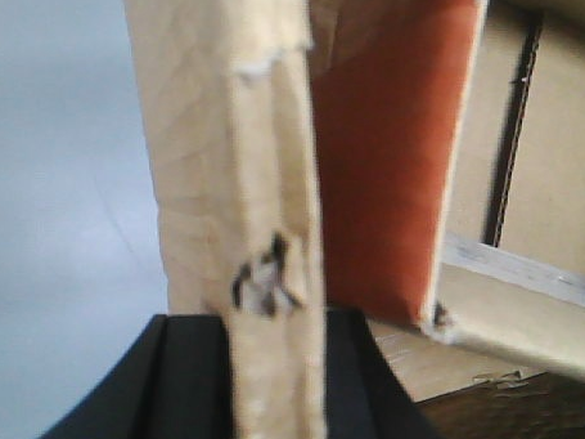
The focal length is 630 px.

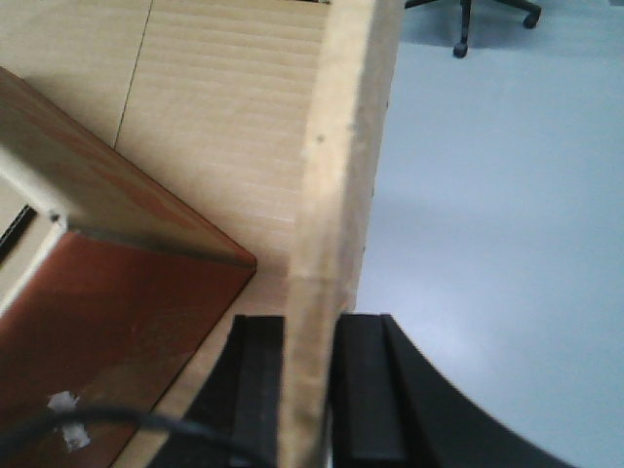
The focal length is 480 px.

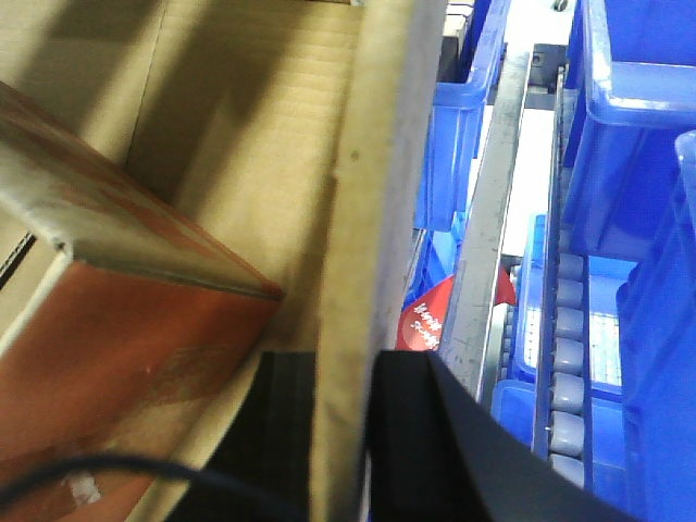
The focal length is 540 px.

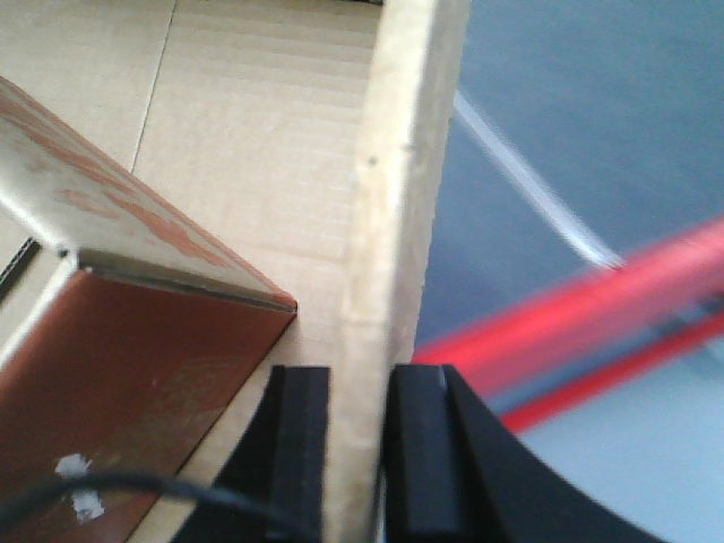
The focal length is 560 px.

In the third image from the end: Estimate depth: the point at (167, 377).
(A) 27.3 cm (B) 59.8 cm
(A)
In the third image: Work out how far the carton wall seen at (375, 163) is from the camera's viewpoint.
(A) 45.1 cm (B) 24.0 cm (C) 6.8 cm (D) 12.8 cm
(C)
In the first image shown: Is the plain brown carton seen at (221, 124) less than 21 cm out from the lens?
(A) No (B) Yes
(B)
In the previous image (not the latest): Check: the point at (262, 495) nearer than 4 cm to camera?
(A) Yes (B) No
(B)
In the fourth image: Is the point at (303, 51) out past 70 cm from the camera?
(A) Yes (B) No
(B)
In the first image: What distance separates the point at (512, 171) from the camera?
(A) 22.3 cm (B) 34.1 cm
(B)
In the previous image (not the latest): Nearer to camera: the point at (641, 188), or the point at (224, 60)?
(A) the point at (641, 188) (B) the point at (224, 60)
(B)
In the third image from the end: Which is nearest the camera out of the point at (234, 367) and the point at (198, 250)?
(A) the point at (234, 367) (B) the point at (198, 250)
(A)
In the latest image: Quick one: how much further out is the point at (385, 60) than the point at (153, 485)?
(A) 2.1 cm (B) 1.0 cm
(A)
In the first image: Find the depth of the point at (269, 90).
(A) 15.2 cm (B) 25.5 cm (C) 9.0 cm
(C)
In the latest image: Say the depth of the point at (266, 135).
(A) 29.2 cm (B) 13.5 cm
(A)
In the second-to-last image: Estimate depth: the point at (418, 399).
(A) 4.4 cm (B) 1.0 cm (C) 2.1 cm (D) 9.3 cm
(D)
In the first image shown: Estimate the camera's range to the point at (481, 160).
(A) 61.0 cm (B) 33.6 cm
(B)
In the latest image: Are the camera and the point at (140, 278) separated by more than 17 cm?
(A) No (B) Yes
(A)
